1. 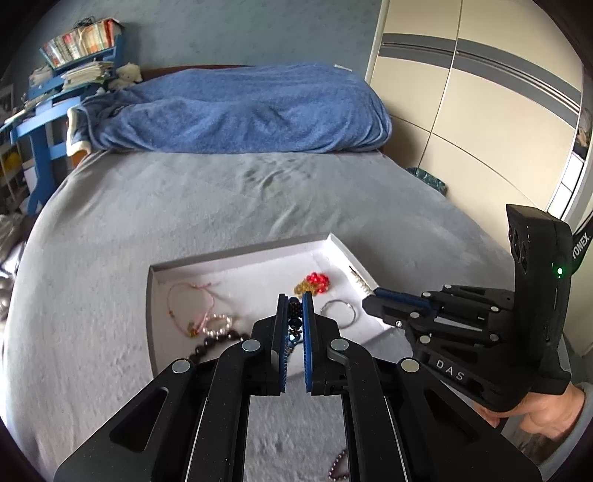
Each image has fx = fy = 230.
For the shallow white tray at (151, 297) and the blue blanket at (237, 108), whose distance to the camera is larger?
The blue blanket.
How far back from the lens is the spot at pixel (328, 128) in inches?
32.2 inches.
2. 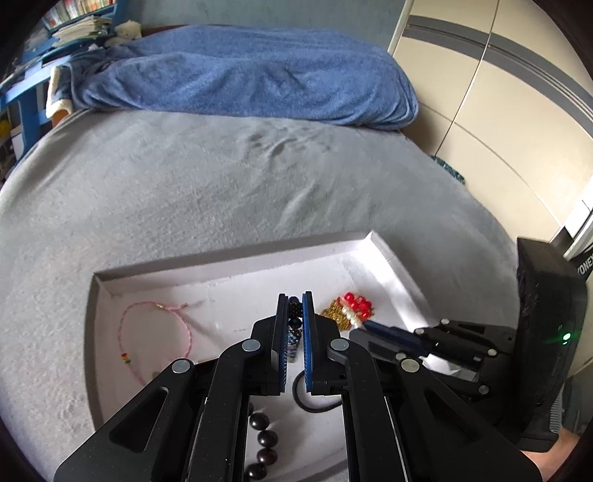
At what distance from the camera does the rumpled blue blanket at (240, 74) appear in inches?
21.2 inches.
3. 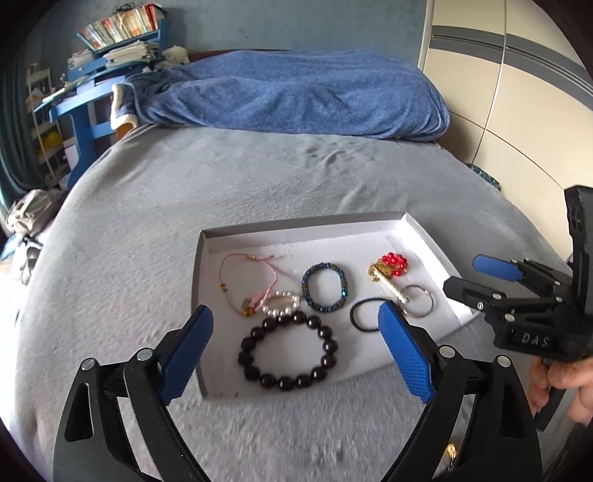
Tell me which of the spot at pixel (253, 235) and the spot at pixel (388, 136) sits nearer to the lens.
The spot at pixel (253, 235).
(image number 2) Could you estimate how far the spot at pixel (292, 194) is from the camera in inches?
13.1 inches.
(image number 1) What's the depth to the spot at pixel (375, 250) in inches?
16.9 inches.
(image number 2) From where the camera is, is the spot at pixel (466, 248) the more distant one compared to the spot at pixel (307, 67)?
No.
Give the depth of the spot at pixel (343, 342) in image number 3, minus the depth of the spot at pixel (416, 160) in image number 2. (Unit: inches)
-17.4 inches.
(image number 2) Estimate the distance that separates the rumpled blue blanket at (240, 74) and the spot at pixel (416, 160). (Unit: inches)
24.6 inches.
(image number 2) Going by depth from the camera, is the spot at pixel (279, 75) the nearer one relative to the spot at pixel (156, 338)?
No.
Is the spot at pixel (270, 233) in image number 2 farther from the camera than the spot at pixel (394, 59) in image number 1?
No.
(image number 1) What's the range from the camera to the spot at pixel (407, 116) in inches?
51.9 inches.
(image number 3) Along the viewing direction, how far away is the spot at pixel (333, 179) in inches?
17.5 inches.
